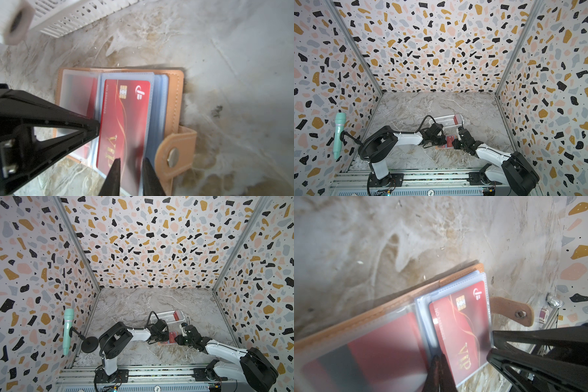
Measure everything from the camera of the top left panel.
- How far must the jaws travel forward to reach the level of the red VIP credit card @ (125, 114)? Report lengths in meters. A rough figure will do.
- Something like 0.03 meters.
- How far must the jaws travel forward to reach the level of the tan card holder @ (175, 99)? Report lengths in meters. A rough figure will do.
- Something like 0.02 meters.
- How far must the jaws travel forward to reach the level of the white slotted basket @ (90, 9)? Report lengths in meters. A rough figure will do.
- Something like 0.08 meters.
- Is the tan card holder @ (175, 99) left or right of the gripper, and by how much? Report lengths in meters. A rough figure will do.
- Something like 0.03 meters to the right.
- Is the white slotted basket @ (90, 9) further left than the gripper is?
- yes
